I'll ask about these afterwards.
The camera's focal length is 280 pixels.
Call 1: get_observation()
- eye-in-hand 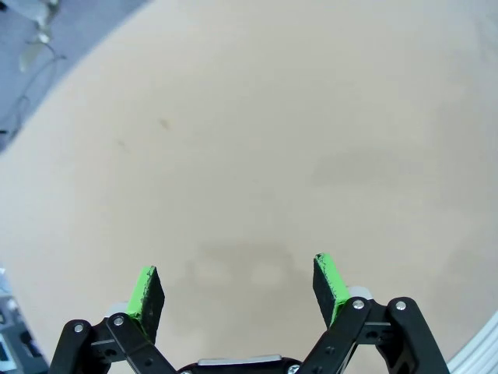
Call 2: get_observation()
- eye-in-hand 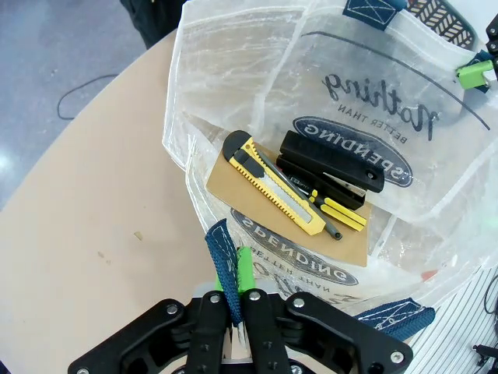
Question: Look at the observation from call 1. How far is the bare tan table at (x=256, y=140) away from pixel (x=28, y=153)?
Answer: About 0.359m

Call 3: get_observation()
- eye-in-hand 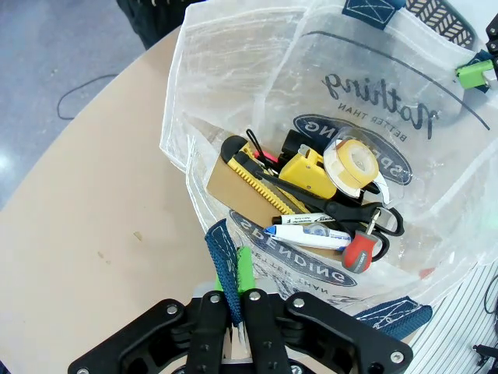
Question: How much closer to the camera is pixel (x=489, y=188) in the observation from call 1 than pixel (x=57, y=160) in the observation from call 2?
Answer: 0.092m

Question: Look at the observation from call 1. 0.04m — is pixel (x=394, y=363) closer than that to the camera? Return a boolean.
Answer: False

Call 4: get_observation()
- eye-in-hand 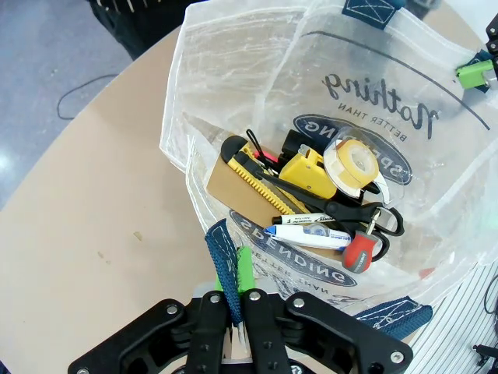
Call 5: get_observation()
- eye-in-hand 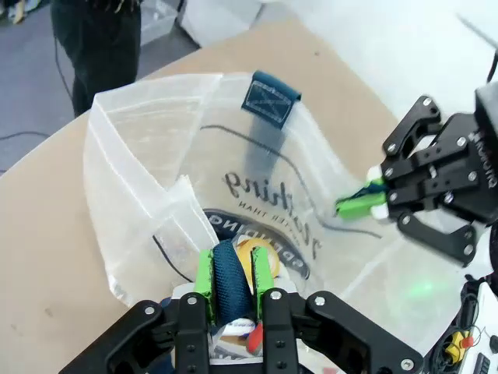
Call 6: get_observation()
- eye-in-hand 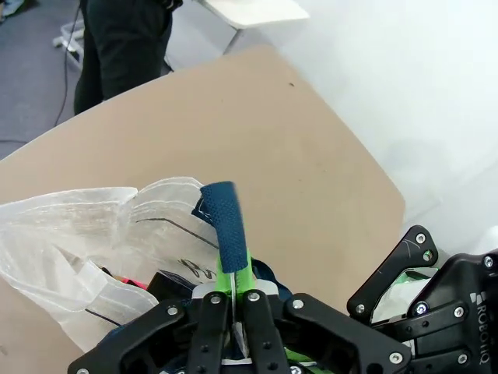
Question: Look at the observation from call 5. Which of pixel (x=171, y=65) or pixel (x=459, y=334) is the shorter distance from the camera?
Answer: Pixel (x=171, y=65)

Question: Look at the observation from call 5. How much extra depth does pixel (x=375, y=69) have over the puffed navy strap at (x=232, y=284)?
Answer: About 0.973m

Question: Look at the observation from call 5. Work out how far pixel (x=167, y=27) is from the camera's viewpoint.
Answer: About 1.671m

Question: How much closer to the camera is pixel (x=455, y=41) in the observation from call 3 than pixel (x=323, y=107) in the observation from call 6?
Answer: 0.594m

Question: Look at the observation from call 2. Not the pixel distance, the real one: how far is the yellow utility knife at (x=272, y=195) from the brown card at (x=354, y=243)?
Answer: About 0.086m

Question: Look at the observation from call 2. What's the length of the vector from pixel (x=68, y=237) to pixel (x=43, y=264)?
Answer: About 0.059m

